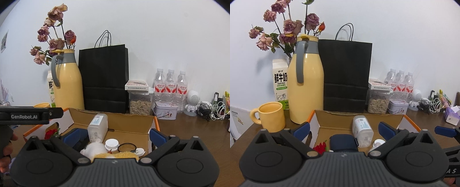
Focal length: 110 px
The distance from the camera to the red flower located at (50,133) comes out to 255 mm.
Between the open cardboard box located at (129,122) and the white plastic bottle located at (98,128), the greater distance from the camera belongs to the open cardboard box.
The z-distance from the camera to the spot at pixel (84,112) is 382 mm.
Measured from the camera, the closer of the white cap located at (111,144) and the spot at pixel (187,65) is the white cap located at (111,144).
